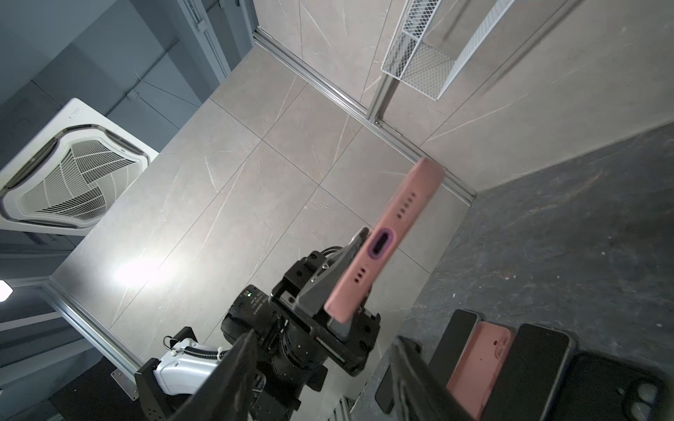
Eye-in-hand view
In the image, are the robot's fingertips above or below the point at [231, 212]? In the image, the robot's fingertips are below the point at [231, 212].
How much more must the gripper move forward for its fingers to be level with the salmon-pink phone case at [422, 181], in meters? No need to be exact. Estimated 0.02 meters.
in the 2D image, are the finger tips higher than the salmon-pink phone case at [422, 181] No.
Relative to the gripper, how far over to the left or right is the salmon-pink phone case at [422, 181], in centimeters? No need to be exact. It comes to 4 centimeters to the right.
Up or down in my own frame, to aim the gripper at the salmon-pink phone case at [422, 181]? It's up.
